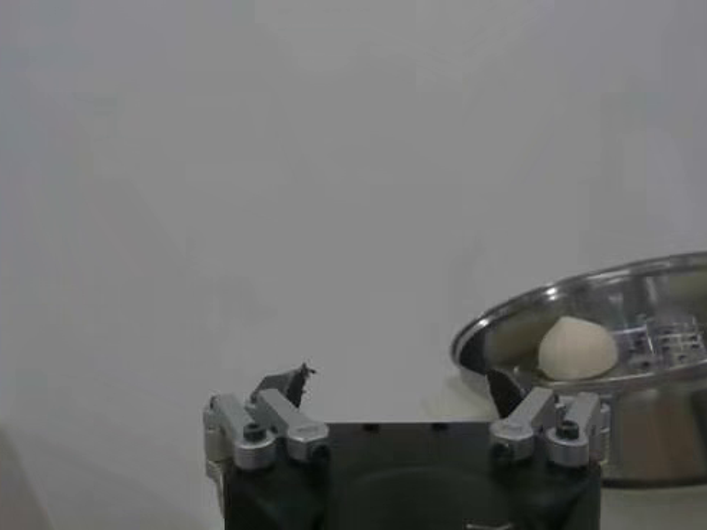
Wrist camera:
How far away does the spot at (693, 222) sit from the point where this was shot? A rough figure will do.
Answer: Roughly 27 inches from the viewpoint.
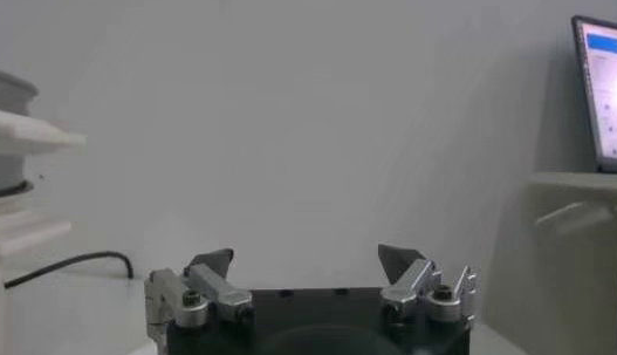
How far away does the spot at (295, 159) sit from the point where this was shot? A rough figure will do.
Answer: Roughly 22 inches from the viewpoint.
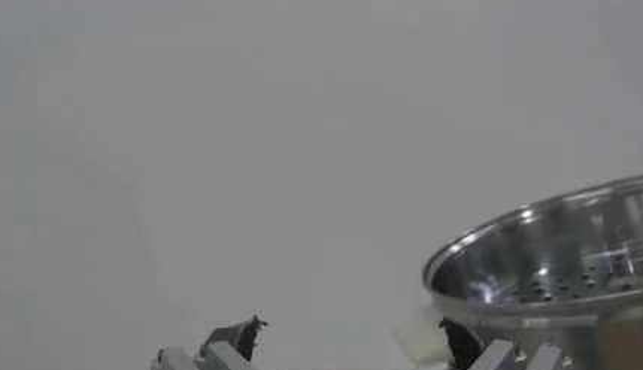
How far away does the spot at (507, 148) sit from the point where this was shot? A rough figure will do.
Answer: Roughly 27 inches from the viewpoint.
